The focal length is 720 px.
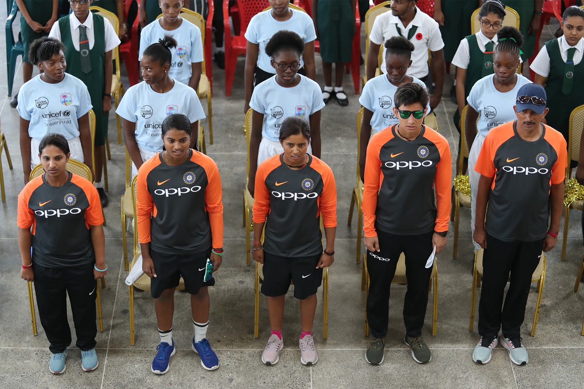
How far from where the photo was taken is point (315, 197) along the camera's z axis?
3918 mm

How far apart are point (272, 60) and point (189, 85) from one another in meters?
1.38

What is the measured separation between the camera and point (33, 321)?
4.50 metres

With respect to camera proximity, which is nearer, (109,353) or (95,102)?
(109,353)

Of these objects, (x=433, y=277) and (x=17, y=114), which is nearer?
(x=433, y=277)

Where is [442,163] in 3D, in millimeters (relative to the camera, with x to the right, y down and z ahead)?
(799, -166, 3832)

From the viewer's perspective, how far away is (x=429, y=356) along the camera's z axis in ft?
14.3

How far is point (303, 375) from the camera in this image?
4.29 m

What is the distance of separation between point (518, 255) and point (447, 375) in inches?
32.6

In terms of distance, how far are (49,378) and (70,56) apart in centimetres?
249

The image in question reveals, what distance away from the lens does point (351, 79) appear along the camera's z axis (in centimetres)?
790

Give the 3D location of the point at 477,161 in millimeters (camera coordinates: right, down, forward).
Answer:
(1012, -182, 3939)

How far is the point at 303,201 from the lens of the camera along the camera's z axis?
3.91 m

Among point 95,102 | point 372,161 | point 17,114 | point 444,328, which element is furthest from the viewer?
point 17,114

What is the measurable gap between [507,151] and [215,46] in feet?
16.7

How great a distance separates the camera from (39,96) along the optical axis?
4.71m

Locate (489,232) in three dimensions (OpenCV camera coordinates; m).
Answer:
(1.12, 0.21, 4.08)

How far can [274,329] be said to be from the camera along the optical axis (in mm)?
4410

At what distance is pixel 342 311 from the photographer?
15.7 ft

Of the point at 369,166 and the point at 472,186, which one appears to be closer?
the point at 369,166

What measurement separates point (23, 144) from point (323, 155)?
8.76 feet

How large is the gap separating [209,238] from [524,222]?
5.70 feet

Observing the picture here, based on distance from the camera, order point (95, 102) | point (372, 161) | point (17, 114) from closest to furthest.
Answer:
point (372, 161) → point (95, 102) → point (17, 114)
